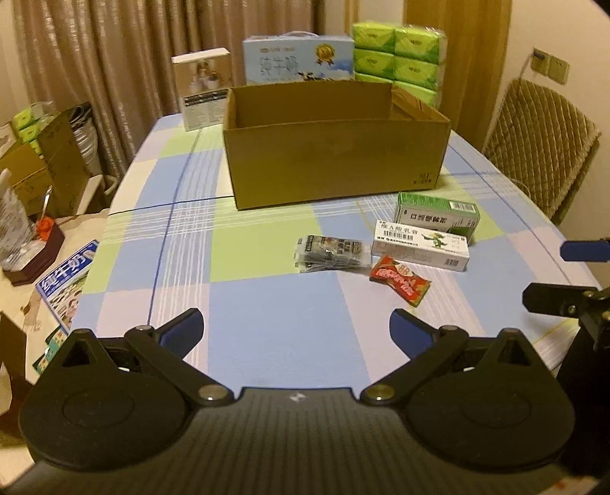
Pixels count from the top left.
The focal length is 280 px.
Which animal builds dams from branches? The beaver
Which lies at the greater depth: the white medicine box located at (421, 246) or the white carton located at (202, 88)? The white carton
What depth does the camera see the red candy wrapper located at (399, 280) at? [millimeters] Approx. 304 mm
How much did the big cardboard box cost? The photo doesn't show what the box cost, so I can't tell.
The green medicine box located at (439, 215) is how far from the spot at pixel (380, 149)? [millimeters] Approx. 128 mm
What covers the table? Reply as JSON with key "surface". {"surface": "checked tablecloth"}
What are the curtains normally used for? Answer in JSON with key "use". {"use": "covering a window to block light and give privacy"}
How far off is the green medicine box located at (439, 215) from whoever took this picture? [millimeters] Approx. 334 mm
